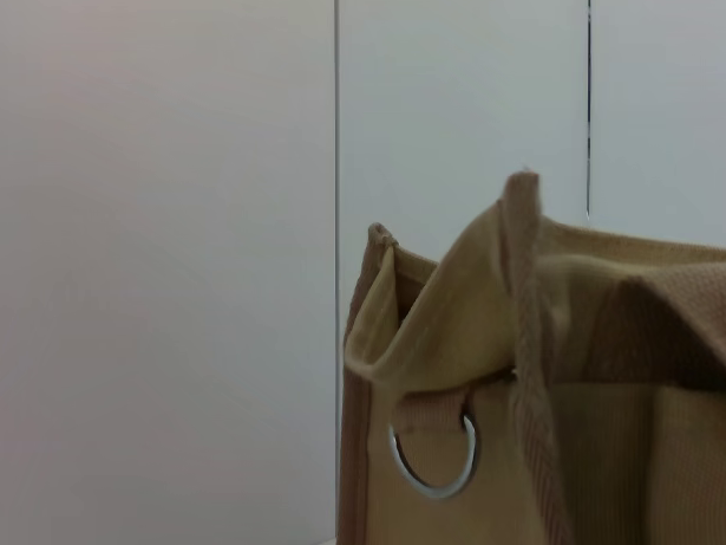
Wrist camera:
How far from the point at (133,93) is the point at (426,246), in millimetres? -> Around 248 mm, point to point.
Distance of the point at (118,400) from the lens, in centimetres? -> Its depth is about 39.5 cm.
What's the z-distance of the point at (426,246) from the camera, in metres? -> About 0.555 m.
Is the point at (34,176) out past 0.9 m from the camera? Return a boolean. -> False
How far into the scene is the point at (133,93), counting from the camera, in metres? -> The camera is 0.400 m from the point at (133,93).
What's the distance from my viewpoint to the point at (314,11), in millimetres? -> The depth is 481 mm.
